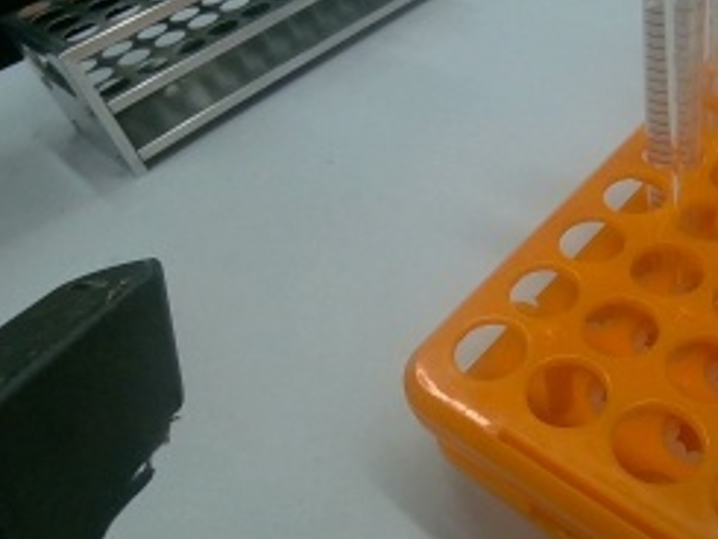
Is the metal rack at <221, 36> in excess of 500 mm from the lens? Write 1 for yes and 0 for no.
0
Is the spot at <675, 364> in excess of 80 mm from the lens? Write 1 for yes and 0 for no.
1
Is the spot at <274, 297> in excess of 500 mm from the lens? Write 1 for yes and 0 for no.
0
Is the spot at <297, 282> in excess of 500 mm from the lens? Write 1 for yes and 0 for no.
0
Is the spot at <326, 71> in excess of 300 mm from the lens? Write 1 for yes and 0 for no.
1
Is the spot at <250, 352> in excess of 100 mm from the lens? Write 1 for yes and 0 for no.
1
